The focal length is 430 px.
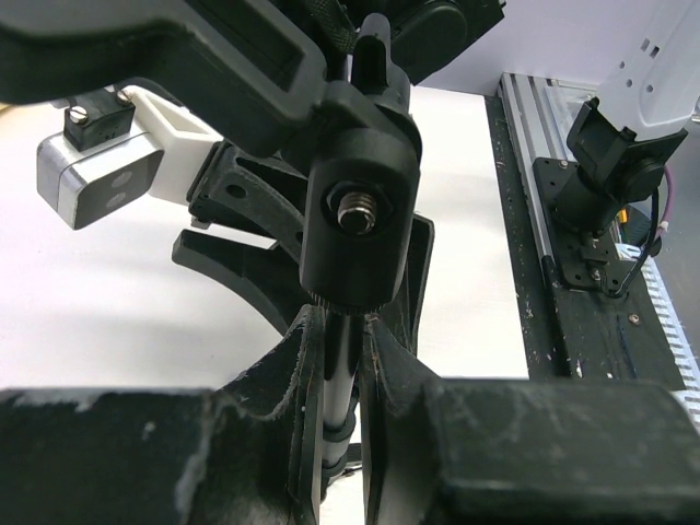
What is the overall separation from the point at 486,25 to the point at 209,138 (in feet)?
0.493

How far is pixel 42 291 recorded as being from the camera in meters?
0.382

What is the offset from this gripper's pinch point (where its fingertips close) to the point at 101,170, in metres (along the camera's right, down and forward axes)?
(-0.092, -0.055, 0.014)

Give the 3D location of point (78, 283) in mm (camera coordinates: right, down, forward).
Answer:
(-250, 17, 390)

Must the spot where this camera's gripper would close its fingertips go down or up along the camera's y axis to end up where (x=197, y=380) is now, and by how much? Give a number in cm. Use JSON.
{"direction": "down", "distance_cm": 7.6}

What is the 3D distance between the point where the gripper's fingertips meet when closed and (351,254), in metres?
0.069

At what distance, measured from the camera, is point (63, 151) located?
0.516 feet

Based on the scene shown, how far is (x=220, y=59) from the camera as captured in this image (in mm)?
73

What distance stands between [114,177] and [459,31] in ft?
0.557

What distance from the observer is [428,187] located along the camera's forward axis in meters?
0.511

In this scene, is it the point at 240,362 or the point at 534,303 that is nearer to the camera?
the point at 240,362

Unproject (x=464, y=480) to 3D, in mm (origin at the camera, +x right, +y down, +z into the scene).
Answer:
(8, 16, 31)

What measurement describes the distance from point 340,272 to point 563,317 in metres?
0.398

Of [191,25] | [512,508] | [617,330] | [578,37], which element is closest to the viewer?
[512,508]

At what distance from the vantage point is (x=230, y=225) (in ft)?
0.697

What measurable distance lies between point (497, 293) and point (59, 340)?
40.1cm

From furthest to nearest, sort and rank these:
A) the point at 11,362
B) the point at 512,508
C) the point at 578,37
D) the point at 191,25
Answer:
the point at 578,37, the point at 11,362, the point at 191,25, the point at 512,508

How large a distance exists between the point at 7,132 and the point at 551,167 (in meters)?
0.656

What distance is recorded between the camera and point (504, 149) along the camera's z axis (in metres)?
0.587

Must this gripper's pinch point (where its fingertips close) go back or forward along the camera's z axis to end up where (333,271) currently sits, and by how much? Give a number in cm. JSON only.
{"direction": "back", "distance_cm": 6.4}

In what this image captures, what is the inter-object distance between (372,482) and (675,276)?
522 millimetres

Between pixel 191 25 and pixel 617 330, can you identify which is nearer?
pixel 191 25

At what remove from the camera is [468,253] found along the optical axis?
0.459 m

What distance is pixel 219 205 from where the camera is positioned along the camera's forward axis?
197 mm

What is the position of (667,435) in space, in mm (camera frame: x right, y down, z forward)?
(24, 13, 32)

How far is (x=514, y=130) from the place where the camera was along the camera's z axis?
0.601 m

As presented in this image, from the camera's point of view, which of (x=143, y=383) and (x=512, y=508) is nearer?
(x=512, y=508)
